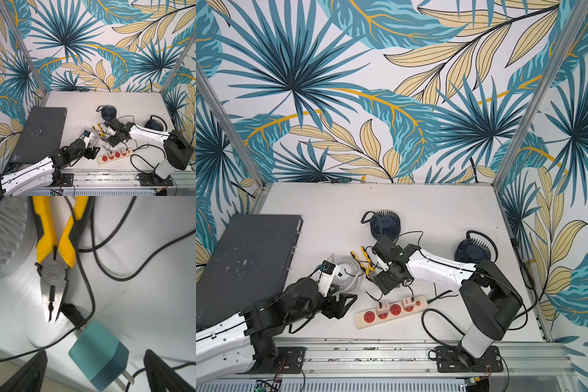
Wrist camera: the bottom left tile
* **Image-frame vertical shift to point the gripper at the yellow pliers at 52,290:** up
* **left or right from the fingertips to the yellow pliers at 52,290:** left
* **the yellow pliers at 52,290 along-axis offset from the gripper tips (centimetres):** 3
